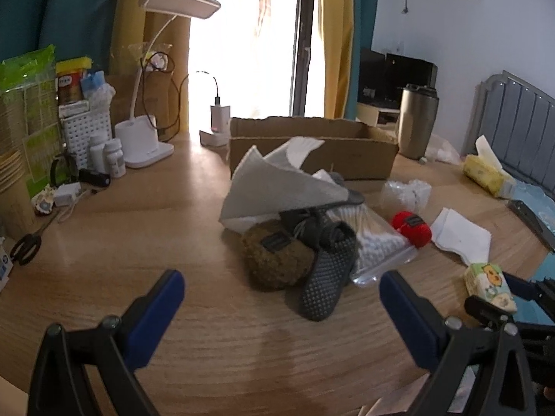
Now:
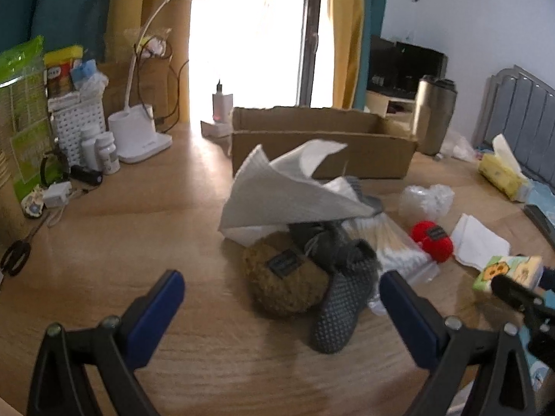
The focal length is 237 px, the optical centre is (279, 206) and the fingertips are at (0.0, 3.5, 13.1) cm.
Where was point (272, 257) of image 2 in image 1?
[265, 236]
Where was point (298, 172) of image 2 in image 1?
[285, 162]
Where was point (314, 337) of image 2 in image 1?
[303, 306]
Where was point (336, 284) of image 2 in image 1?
[321, 260]
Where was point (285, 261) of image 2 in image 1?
[276, 240]
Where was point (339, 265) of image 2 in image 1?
[323, 244]
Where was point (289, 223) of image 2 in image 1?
[280, 211]
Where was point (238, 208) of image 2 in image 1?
[236, 200]
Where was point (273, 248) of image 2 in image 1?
[266, 230]
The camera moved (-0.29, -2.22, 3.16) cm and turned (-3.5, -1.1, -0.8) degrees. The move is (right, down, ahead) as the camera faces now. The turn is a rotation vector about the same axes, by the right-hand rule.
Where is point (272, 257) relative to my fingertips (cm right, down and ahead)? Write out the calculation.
In image 1: (265, 236)
Lens distortion: small
With the camera's turn undone = (265, 236) rotated by (3.5, 1.1, 0.8) degrees = (269, 221)
Shift in y = 221 - 257 = -36 px
Pixels from centre = 221 - 206 = 15 px
Depth = (focal length · move down - pixels from centre · move ahead) / shift = (237 · (-2.22) - 15 · 3.16) / (-36) = (-526.14 - 47.4) / (-36) = -573.54 / (-36) = 15.9 cm
Right of the camera = (x - centre x) · depth / focal length = (272 - 279) · 15.9 / 237 = -0.5 cm
Down from the camera = (y - centre y) · depth / focal length = (257 - 206) · 15.9 / 237 = 3.4 cm
Offset = (right, down, depth) - fingertips = (-0.5, 3.4, 15.9) - (0.0, 3.5, 13.1) = (-0.5, -0.1, 2.8) cm
Would closing now pinch that exact spot? no
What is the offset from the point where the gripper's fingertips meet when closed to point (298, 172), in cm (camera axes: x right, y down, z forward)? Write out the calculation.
In image 1: (285, 162)
Lens distortion: small
With the camera's turn undone = (285, 162) rotated by (3.5, 1.1, 0.8) degrees = (290, 147)
Shift in y = 147 - 172 = -25 px
Pixels from centre = 147 - 206 = -59 px
Depth = (focal length · move down - pixels from centre · move ahead) / shift = (237 · (-2.22) - (-59) · 3.16) / (-25) = (-526.14 - (-186.44)) / (-25) = -339.7 / (-25) = 13.6 cm
Right of the camera = (x - centre x) · depth / focal length = (298 - 279) · 13.6 / 237 = 1.1 cm
Down from the camera = (y - centre y) · depth / focal length = (172 - 206) · 13.6 / 237 = -2.0 cm
Offset = (right, down, depth) - fingertips = (1.1, -2.0, 13.6) - (0.0, 3.5, 13.1) = (1.1, -5.5, 0.5) cm
Would closing now pinch that exact spot? no
